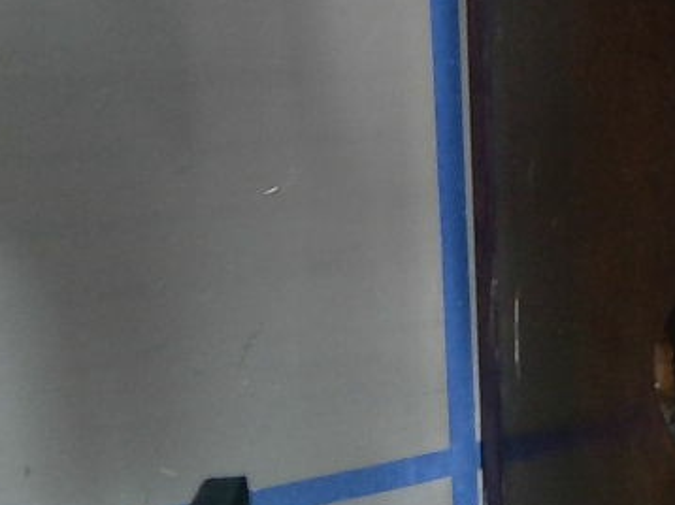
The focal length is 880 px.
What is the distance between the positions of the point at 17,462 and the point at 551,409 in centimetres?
15.6

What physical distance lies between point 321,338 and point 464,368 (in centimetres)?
5.3

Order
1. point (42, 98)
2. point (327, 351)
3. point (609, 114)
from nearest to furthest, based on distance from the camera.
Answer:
point (609, 114) → point (42, 98) → point (327, 351)

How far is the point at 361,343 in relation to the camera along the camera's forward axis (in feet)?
0.961

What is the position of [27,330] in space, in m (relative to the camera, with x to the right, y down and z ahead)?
(-0.087, 0.022, 0.263)

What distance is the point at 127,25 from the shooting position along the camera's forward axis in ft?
0.837

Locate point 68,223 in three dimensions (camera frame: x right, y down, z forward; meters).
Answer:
(-0.076, -0.009, 0.260)

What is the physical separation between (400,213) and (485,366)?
0.060 meters

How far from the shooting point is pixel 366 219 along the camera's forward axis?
0.937 feet

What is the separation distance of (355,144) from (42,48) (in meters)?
0.094

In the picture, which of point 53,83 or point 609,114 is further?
point 53,83

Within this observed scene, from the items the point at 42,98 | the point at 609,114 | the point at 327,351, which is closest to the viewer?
the point at 609,114

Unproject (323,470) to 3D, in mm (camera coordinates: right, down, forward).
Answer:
(-4, 72, 297)

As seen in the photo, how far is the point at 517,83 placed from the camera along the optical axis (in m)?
0.258

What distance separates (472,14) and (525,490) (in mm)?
155

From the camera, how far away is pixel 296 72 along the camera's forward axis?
0.271 m

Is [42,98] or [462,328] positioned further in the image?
[462,328]

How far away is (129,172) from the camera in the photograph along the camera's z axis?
0.262m

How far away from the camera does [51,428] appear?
0.269m

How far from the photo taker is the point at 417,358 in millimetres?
300

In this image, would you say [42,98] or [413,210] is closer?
[42,98]

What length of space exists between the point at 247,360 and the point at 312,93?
8.6 centimetres

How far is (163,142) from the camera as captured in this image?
264 mm
